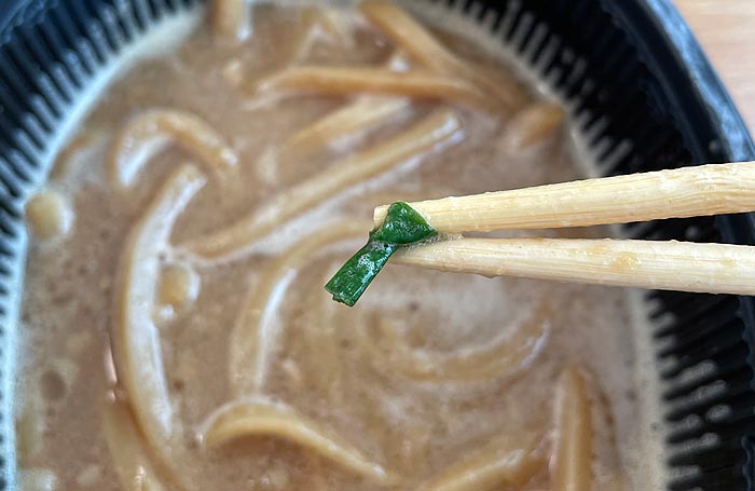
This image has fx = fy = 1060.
The pale yellow noodle at [140, 309] is roughly 0.3 inches across.
Based on the photo, the length of the noodle loop at [165, 134] is estimated at 1.0 inches.
Judging by eye, the green onion piece at [379, 251] is 7.3 inches from the camera.
In real life, the green onion piece at [379, 251] is about 0.8 inches long.
